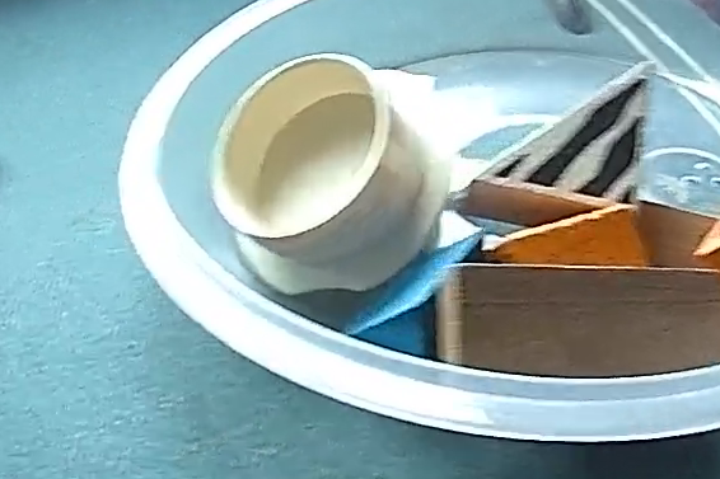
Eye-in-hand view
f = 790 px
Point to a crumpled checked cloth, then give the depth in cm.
I don't see a crumpled checked cloth.
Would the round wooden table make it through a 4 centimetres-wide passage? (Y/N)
This image doesn't seem to have a round wooden table in it.
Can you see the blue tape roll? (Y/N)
N
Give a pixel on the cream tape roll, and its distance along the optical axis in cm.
x=313, y=168, 19.7 centimetres
